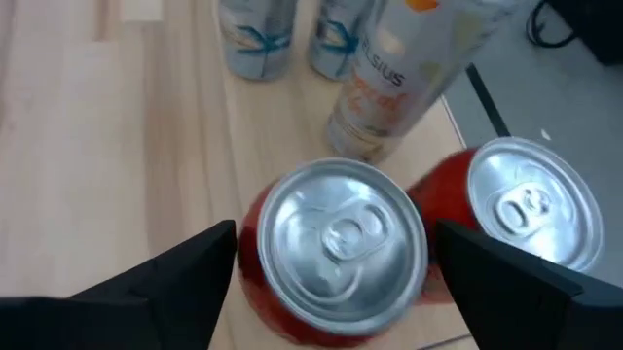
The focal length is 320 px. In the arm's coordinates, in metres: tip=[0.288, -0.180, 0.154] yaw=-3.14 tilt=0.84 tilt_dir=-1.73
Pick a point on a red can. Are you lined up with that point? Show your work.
Red can: pixel (335, 247)
Spot straight below the gripper: (339, 230)
Error right in the image ≈ -0.005 m
Error up in the image ≈ -0.009 m
Image right, in the arm's axes = (cos(yaw), sin(yaw)) = (cos(-3.14), sin(-3.14)) = (-1.000, -0.002)
Image up, in the arm's axes = (-sin(yaw), cos(yaw)) = (0.002, -1.000)
Move = error right × image right + error up × image up = -0.005 × (-1.000, -0.002) + (-0.009) × (0.002, -1.000) = (0.005, 0.009) m
New position = tip + move = (0.288, -0.180) + (0.005, 0.009) = (0.293, -0.171) m
Length of the move = √(0.005² + 0.009²) = 0.010 m
Lined up (within 0.02 m)? 0.010 < 0.02, so yes
